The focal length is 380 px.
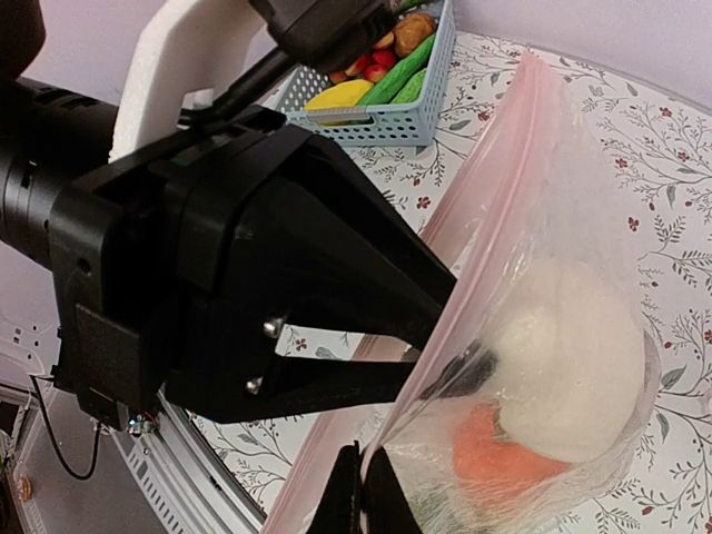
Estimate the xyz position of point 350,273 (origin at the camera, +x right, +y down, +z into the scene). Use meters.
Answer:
(-0.001, 0.002, 0.074)

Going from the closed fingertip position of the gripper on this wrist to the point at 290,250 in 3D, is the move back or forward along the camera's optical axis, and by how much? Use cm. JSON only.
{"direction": "back", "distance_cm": 2.5}

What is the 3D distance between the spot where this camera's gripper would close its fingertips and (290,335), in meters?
0.333

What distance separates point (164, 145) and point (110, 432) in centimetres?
58.1

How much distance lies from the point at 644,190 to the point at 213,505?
0.604 m

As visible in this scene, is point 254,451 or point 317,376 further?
point 254,451

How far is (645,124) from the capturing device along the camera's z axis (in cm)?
35.7

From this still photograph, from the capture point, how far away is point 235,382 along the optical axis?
3.40 inches

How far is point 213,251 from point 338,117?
1.363 ft

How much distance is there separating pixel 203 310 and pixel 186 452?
43.4 centimetres

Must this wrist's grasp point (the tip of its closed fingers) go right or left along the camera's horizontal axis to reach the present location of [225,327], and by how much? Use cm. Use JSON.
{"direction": "left", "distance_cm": 2.9}

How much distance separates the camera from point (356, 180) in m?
0.107

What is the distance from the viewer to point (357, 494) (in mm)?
73

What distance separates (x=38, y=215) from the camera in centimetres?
7.5

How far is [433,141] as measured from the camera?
45.9cm

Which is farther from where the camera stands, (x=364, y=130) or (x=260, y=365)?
(x=364, y=130)

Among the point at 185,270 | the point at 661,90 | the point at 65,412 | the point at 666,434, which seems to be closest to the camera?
the point at 185,270

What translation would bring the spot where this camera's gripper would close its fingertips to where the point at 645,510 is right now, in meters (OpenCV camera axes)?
(0.250, 0.161, 0.121)

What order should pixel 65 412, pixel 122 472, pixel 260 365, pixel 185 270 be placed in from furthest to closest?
pixel 65 412
pixel 122 472
pixel 260 365
pixel 185 270

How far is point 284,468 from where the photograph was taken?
351mm

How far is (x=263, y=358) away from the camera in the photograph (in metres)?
0.086

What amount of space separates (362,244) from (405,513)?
0.187 ft

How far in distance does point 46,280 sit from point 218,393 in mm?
676

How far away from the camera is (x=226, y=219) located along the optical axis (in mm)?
61

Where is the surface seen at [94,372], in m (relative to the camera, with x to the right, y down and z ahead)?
(-0.054, 0.022, 0.063)

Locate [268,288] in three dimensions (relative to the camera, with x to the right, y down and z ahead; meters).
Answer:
(-0.017, 0.005, 0.072)

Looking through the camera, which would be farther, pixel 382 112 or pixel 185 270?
pixel 382 112
